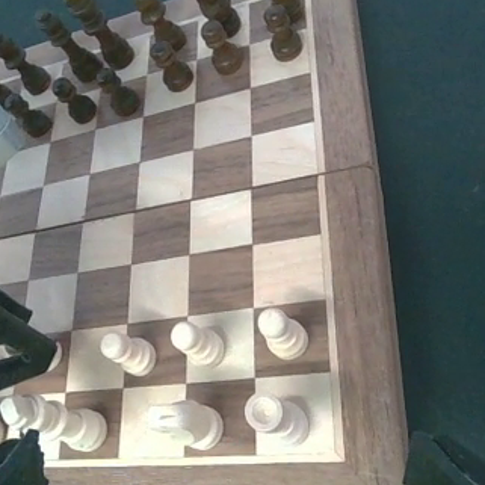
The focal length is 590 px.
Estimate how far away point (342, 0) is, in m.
0.30
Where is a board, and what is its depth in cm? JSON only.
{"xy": [212, 207], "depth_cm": 27.8}
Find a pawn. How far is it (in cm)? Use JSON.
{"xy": [179, 76], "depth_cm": 31.0}
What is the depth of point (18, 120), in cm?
36.0
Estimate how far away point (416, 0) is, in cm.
30.9
